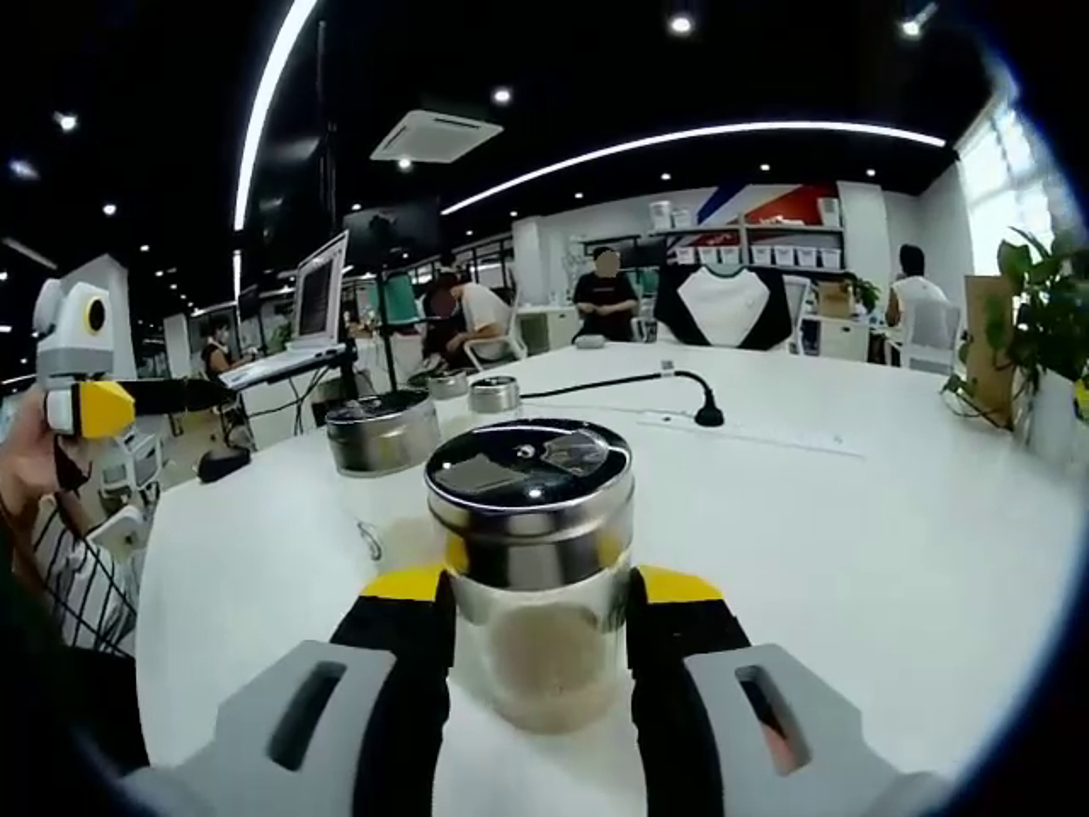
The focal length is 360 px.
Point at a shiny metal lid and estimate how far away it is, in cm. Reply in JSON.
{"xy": [531, 494], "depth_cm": 7.4}
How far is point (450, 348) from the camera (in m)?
2.233
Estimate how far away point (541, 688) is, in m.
0.094
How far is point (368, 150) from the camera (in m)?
2.444
